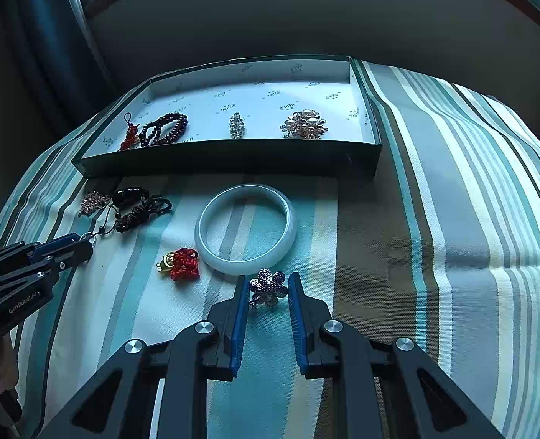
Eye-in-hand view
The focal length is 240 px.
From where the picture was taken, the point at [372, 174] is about 16.3 centimetres away.
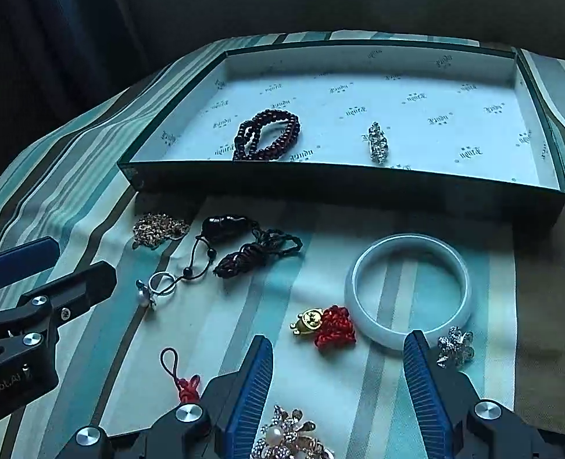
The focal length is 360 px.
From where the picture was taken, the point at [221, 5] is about 73.5 centimetres away.
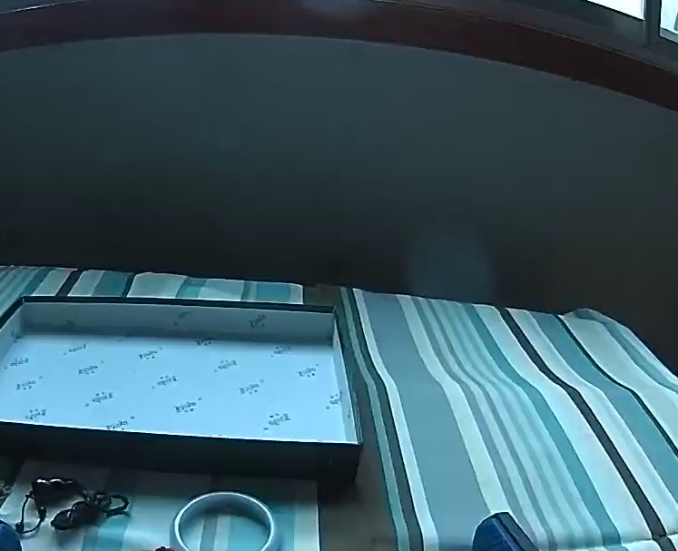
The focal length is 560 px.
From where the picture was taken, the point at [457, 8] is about 82.7 centimetres away.
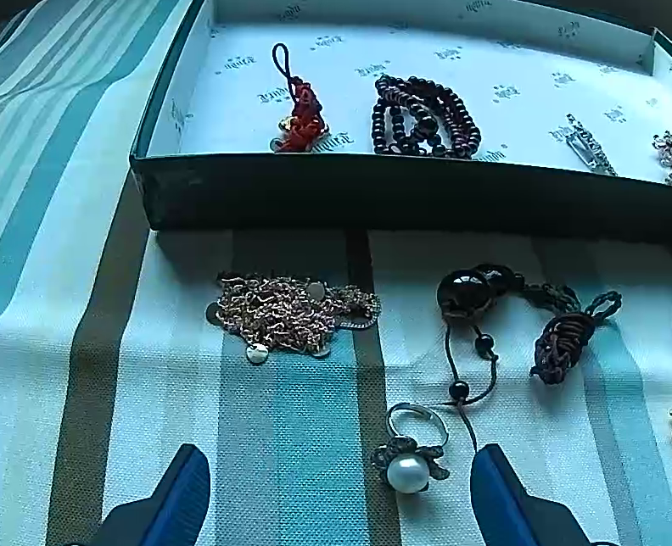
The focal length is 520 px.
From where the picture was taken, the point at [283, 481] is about 13.3 centimetres away.
